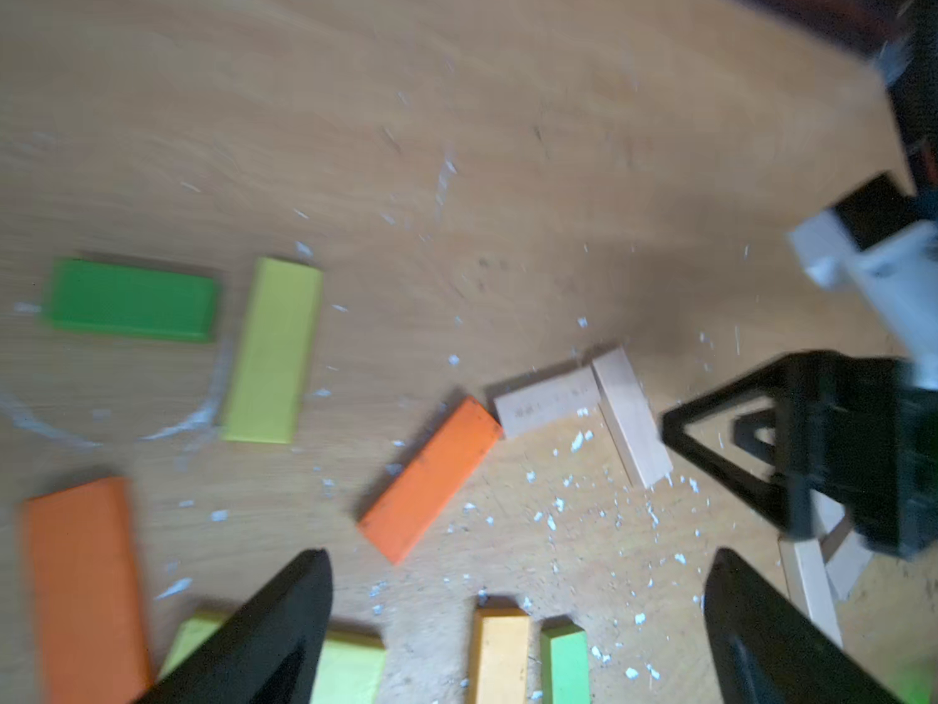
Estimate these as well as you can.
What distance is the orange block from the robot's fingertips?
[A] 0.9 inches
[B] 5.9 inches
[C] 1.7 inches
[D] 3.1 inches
[B] 5.9 inches
